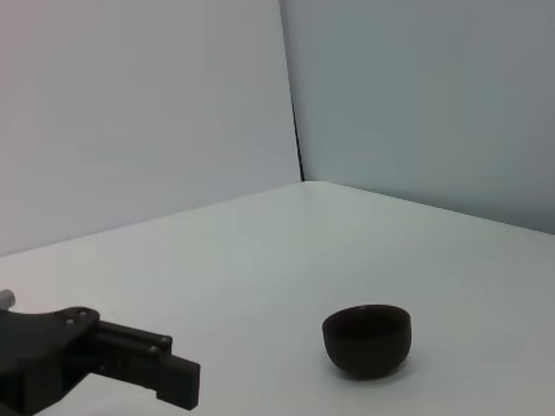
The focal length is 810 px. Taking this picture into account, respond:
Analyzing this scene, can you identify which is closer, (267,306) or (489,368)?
(489,368)

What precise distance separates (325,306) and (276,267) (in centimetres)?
10.6

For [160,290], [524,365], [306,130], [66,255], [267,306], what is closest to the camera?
[524,365]

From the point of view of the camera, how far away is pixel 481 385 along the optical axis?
0.43 meters

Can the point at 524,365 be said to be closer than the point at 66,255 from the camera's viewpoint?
Yes

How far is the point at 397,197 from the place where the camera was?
842mm

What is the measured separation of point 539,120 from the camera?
0.65 meters

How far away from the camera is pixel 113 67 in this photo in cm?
83.7

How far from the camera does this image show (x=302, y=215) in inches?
32.42

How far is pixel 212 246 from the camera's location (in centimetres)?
75.8

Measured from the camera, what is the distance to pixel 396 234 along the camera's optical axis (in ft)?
2.36

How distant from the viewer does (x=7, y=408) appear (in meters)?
0.31

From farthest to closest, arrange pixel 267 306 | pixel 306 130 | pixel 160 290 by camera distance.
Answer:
1. pixel 306 130
2. pixel 160 290
3. pixel 267 306

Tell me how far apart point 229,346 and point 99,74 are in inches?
15.88

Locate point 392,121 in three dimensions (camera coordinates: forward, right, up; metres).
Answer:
(0.816, 0.116, 0.088)

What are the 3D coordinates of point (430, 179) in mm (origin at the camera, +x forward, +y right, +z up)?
(789, 151, 28)

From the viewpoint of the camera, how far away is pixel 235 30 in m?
0.89

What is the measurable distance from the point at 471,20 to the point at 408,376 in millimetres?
357

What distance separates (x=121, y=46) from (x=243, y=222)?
0.708 ft

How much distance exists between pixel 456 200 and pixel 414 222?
0.05m

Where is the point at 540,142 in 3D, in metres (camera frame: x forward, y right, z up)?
(0.659, 0.218, 0.054)

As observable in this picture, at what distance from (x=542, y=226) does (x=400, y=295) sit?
0.604ft

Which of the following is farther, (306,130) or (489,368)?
(306,130)
